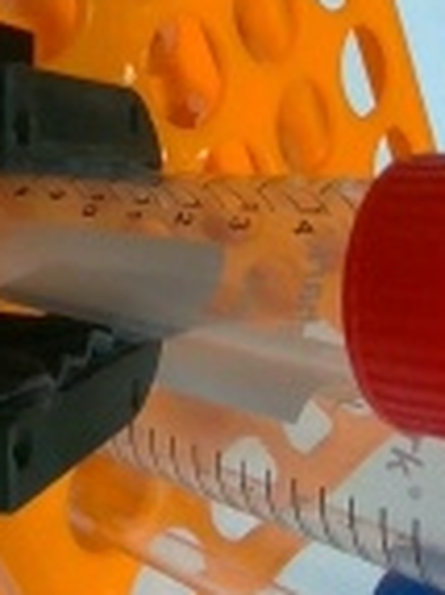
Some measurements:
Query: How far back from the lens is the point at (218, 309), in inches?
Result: 2.6in.
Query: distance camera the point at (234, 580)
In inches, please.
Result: 4.5in.
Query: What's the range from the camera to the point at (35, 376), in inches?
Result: 3.0in.
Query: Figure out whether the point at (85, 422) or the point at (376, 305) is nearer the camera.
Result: The point at (376, 305).
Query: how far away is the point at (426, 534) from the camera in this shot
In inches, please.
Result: 3.1in.
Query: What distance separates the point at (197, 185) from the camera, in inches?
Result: 2.8in.
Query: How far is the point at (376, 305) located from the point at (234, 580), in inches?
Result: 2.7in.
